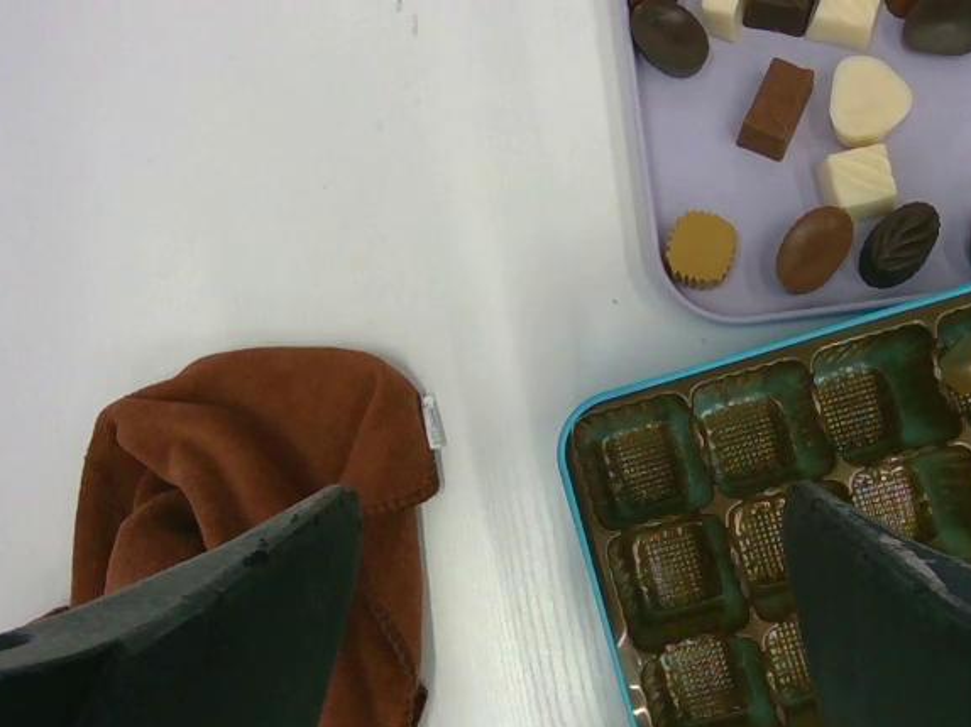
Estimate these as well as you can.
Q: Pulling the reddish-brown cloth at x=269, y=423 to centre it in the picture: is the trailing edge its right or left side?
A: left
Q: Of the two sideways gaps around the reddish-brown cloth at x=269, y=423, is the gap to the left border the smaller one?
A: yes
